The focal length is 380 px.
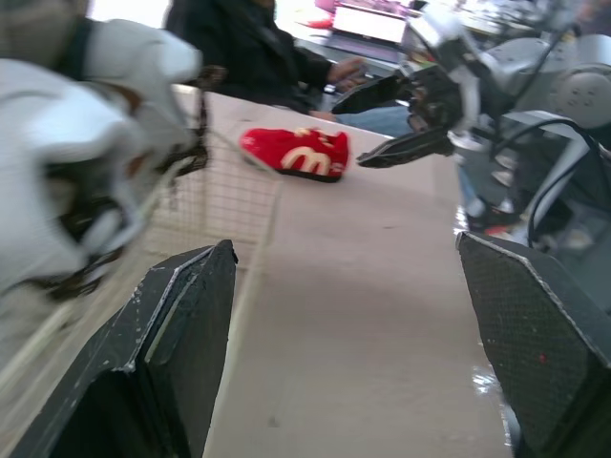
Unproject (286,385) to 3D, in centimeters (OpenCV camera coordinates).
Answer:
(-1.7, 12.5, 29.4)

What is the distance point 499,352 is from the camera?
81 mm

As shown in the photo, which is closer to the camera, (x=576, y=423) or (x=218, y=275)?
(x=576, y=423)

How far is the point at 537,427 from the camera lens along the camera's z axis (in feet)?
0.224

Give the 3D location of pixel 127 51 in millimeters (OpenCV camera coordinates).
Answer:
(-105, -101, 217)

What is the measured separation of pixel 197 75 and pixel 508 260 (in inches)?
8.85

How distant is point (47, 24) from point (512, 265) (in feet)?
0.789

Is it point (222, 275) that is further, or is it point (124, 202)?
point (124, 202)

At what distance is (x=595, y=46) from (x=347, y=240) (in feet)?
0.956

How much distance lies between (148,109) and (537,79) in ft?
1.036

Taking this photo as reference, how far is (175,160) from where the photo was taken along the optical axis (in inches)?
10.22

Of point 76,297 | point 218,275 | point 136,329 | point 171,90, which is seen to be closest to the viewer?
point 136,329

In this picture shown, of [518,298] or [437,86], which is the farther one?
[437,86]

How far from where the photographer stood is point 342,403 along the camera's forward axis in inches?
11.39

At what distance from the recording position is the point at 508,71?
32.4 centimetres

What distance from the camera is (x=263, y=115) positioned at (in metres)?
0.713

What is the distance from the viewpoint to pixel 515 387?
76mm

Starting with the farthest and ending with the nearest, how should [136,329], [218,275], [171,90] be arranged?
[171,90]
[218,275]
[136,329]

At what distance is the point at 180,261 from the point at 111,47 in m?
0.195

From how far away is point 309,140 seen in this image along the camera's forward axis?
0.538 meters

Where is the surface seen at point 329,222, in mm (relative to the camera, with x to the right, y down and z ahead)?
(27, -4, 479)

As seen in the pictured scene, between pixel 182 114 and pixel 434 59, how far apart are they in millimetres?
213

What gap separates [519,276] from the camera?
73 millimetres
